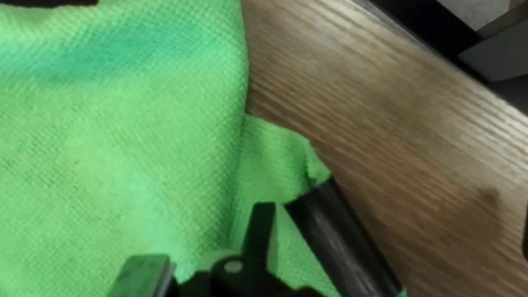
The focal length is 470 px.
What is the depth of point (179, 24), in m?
0.142
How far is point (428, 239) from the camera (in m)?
0.175
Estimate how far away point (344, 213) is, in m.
0.161
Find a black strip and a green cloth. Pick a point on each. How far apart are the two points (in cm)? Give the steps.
Black strip: pixel (339, 241), depth ≈ 16.0 cm
Green cloth: pixel (96, 160), depth ≈ 15.4 cm
Gap across the image ≈ 8.4 cm
Depth gap = 16.0 − 15.4 = 0.6 cm
Straight-line distance = √(gap across the image² + depth gap²) = √(8.4² + 0.6²) = 8.4 cm
